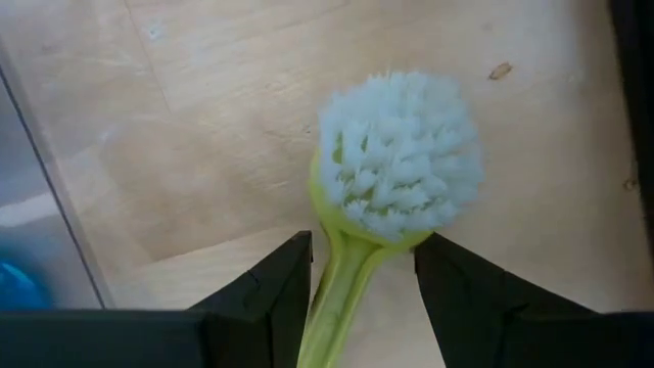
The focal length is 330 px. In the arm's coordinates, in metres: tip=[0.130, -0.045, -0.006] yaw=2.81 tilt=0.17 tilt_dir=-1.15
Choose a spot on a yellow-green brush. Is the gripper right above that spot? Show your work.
Yellow-green brush: pixel (398, 153)
Going straight down, the gripper lands at: (360, 242)
Error right in the image: about 0.010 m
Error up in the image: about 0.031 m
Image right, in the arm's axes = (cos(yaw), sin(yaw)) = (cos(2.81), sin(2.81)) = (-0.946, 0.326)
Image up, in the arm's axes = (-sin(yaw), cos(yaw)) = (-0.326, -0.946)
Move = error right * image right + error up * image up = 0.010 * (-0.946, 0.326) + 0.031 * (-0.326, -0.946) = (-0.020, -0.026) m
New position = tip + move = (0.130, -0.045) + (-0.020, -0.026) = (0.110, -0.071) m
Distance to move = sqrt((-0.020)^2 + (-0.026)^2) = 0.033 m
Lined up (within 0.02 m)? 0.033 >= 0.02, so no
